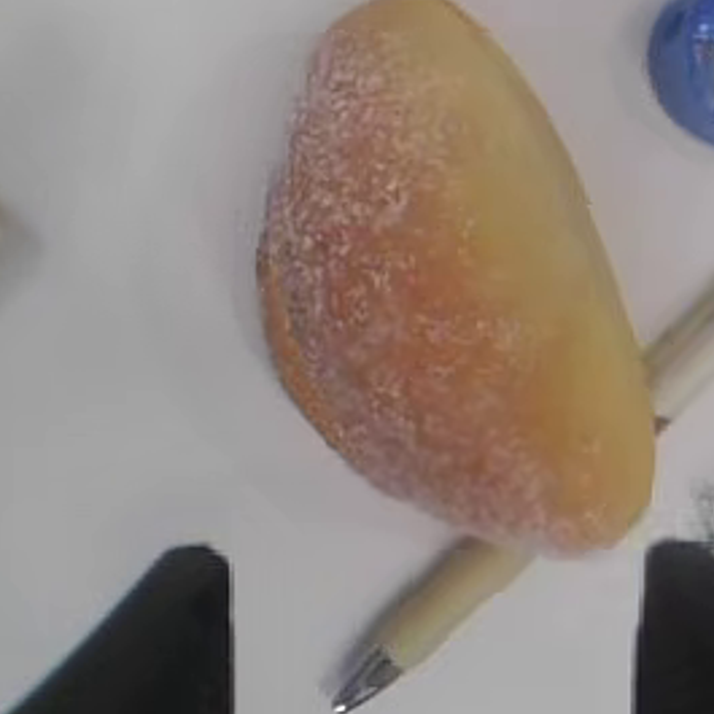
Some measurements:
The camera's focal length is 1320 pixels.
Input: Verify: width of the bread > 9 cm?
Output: Nope.
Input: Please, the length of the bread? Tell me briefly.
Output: Around 10.0 cm long.
